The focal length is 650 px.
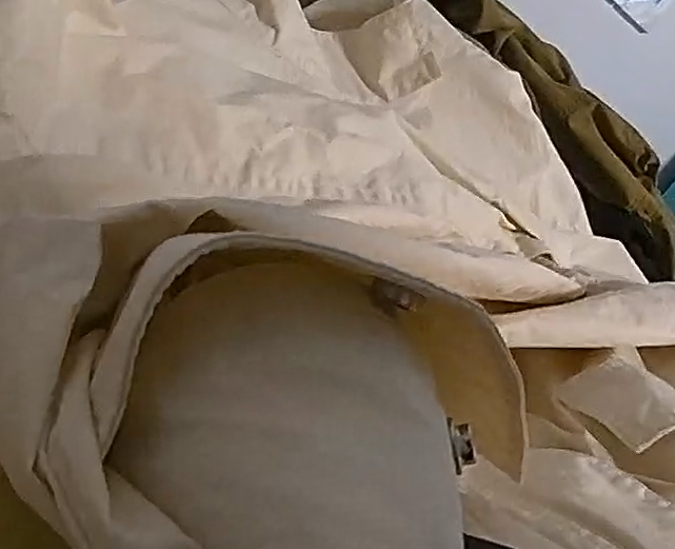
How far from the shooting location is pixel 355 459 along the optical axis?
0.088 meters

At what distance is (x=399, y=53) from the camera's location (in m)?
0.357

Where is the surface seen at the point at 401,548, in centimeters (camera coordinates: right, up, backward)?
(0.8, -3.5, -7.7)

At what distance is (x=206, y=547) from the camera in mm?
76

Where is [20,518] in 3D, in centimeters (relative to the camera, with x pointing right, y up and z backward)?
(-9.3, -6.9, -16.2)

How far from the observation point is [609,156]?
0.529m

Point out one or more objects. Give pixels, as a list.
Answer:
- large cream cotton coat (260, 198)

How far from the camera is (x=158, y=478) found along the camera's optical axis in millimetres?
86

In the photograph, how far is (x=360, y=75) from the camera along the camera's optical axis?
1.164 feet

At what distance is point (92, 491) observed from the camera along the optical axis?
0.083m

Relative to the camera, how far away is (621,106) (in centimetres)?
78.3
